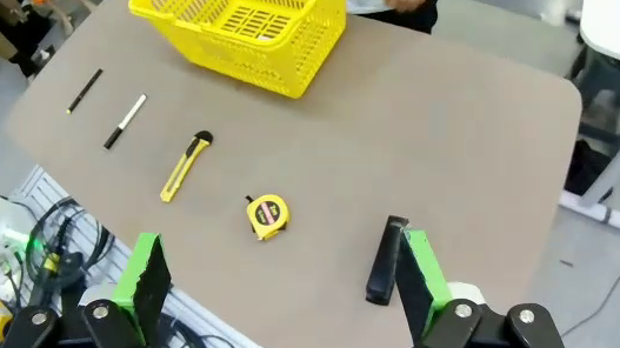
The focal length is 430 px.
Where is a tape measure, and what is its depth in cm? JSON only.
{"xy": [268, 213], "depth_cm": 62.5}
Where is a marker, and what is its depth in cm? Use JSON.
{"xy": [142, 98], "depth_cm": 86.2}
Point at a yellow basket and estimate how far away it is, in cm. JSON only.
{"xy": [247, 0], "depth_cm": 92.1}
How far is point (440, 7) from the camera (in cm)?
200.0
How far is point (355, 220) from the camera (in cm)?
60.4
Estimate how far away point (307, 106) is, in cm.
73.7
